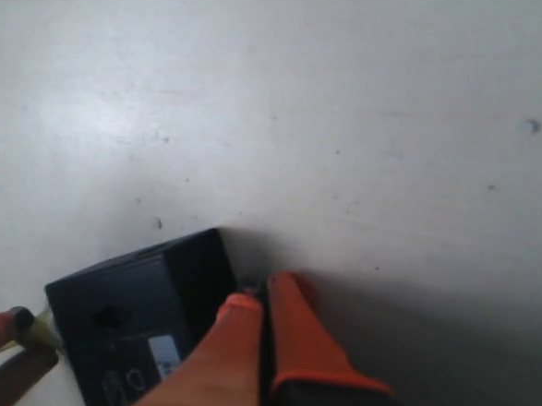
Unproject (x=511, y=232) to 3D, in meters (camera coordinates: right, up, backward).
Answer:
(0.049, -0.006, -0.094)

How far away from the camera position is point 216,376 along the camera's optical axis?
7.3 centimetres

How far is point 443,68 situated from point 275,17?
4.1 cm

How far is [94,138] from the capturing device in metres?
0.148

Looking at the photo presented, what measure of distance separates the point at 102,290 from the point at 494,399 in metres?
0.097

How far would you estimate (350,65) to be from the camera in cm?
10.2

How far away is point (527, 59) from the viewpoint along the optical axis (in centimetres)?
8.6

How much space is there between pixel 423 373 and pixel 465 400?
0.010 meters

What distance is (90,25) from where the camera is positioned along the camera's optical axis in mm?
138

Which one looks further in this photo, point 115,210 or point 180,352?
point 115,210

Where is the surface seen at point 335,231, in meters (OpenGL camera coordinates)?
(0.016, -0.007, -0.113)

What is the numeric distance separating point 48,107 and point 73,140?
0.015m

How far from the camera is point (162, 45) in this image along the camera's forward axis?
0.127 m

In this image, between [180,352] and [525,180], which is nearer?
[525,180]

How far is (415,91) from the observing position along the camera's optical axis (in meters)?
0.097

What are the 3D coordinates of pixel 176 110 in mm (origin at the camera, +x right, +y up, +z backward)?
(-27, 26, -129)

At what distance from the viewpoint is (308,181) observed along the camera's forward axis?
113 mm

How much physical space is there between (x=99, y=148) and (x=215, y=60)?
54 mm

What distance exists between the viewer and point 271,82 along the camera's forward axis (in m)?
0.113

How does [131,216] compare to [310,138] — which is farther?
[131,216]

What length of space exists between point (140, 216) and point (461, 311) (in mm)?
96

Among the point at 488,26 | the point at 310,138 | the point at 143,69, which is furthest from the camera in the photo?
the point at 143,69

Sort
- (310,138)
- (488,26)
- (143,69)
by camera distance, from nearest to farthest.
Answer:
(488,26)
(310,138)
(143,69)
